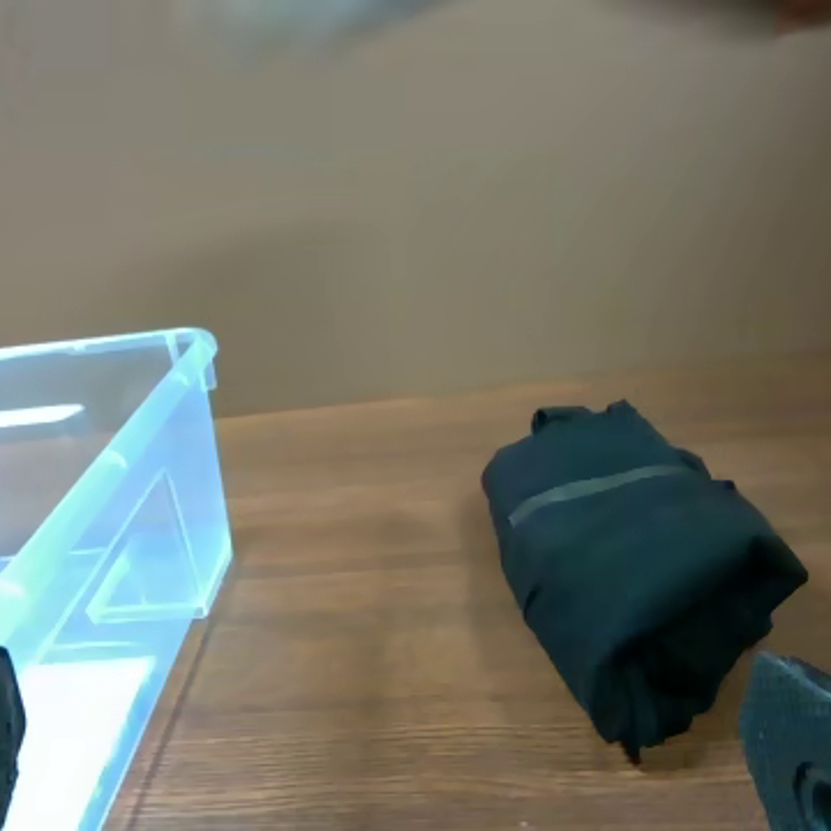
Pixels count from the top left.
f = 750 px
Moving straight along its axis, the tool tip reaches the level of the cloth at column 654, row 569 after 16.3 centimeters.
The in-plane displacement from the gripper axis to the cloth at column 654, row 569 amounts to 9.6 centimeters to the right and 10.1 centimeters down.
